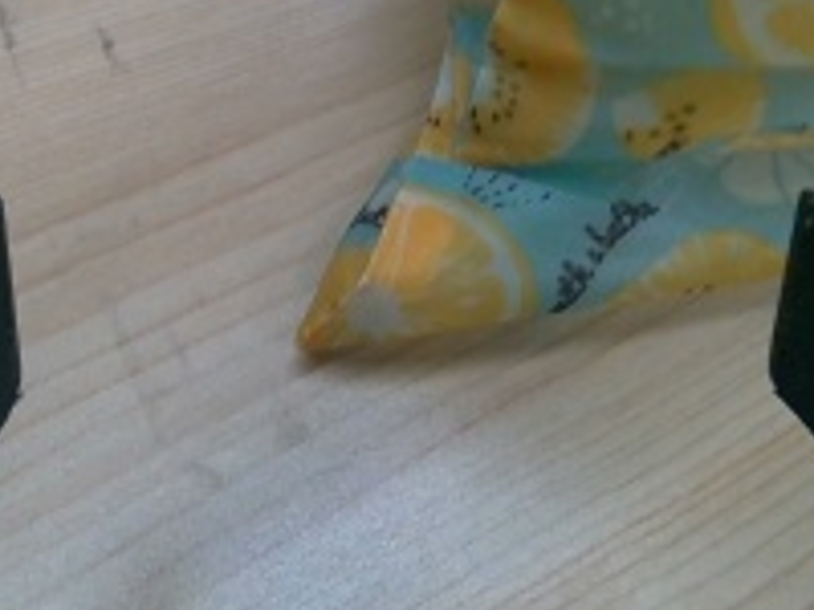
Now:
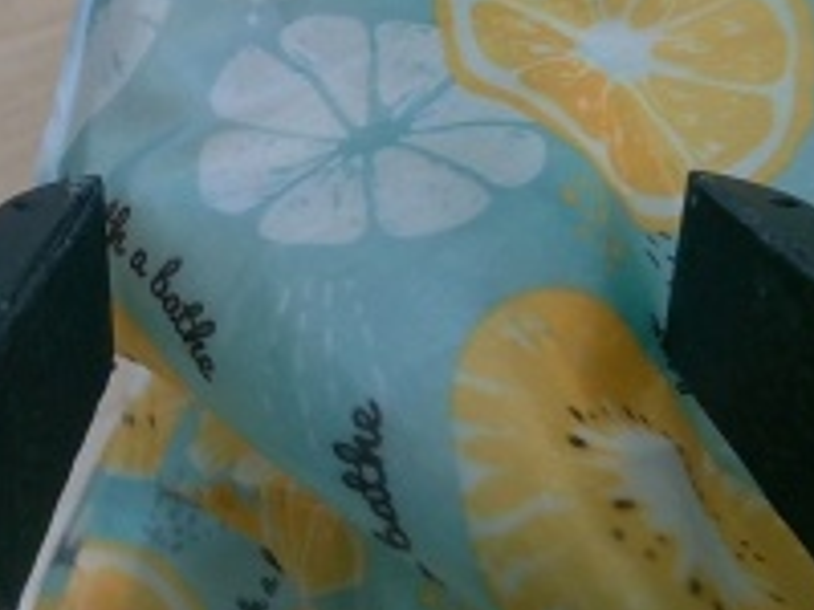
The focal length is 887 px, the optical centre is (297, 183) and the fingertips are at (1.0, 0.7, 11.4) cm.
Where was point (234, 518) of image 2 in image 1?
[560, 191]
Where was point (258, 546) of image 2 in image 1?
[582, 222]
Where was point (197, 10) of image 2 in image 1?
out of view
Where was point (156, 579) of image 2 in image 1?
[480, 225]
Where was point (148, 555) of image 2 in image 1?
[469, 204]
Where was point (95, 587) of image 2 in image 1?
[416, 220]
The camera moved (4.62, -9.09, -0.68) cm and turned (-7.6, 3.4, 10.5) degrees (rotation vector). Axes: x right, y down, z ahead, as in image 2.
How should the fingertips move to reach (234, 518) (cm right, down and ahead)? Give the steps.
Match in image 1: (560, 191)
Lens distortion: small
With the camera's turn undone = (560, 191) rotated by (7.6, -3.4, -10.5) degrees = (493, 31)
Parallax in y = 31 - 518 = -487 px
Pixels from centre = 31 - 183 = -152 px
Depth = (focal length * move down - pixels from centre * move ahead) / parallax = (887 * (-9.09) - (-152) * (-0.68)) / (-487) = (-8062.83 - 103.36) / (-487) = -8166.19 / (-487) = 16.8 cm
Right of the camera = (x - centre x) * depth / focal length = (234 - 297) * 16.8 / 887 = -1.2 cm
Down from the camera = (y - centre y) * depth / focal length = (518 - 183) * 16.8 / 887 = 6.3 cm
From the fingertips = (right, down, depth) - fingertips = (-1.2, 6.3, 16.8) - (1.0, 0.7, 11.4) = (-2.2, 5.6, 5.4) cm
Between the fingers? no
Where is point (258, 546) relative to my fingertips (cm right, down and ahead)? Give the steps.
Match in image 1: (582, 222)
Lens distortion: small
With the camera's turn undone = (582, 222) rotated by (7.6, -3.4, -10.5) degrees = (518, 58)
Parallax in y = 58 - 546 = -488 px
Pixels from centre = 58 - 183 = -125 px
Depth = (focal length * move down - pixels from centre * move ahead) / parallax = (887 * (-9.09) - (-125) * (-0.68)) / (-488) = (-8062.83 - 85) / (-488) = -8147.83 / (-488) = 16.7 cm
Right of the camera = (x - centre x) * depth / focal length = (258 - 297) * 16.7 / 887 = -0.7 cm
Down from the camera = (y - centre y) * depth / focal length = (546 - 183) * 16.7 / 887 = 6.8 cm
From the fingertips = (right, down, depth) - fingertips = (-0.7, 6.8, 16.7) - (1.0, 0.7, 11.4) = (-1.7, 6.1, 5.3) cm
Between the fingers? no
